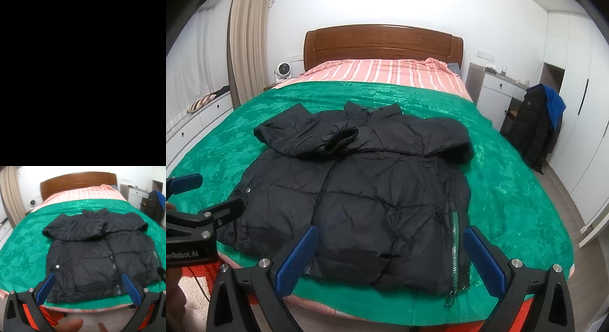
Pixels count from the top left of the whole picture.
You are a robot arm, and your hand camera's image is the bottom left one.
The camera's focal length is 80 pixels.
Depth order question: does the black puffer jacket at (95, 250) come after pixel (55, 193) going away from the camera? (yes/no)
No.
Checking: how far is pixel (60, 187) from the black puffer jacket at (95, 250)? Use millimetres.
1977
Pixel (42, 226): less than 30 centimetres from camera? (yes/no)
No.
